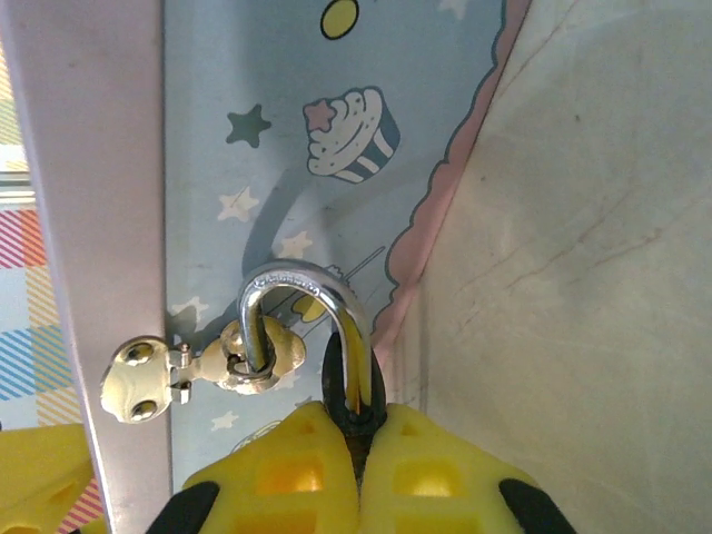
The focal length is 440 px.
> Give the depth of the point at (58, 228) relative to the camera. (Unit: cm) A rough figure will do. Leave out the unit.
7
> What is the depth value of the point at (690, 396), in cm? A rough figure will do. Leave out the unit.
6
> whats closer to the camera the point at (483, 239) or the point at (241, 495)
point at (241, 495)
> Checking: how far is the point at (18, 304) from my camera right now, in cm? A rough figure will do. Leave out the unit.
58
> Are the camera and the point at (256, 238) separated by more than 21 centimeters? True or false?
False.
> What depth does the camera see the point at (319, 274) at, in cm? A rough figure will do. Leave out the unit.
8
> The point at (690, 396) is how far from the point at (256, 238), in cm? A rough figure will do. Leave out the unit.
7
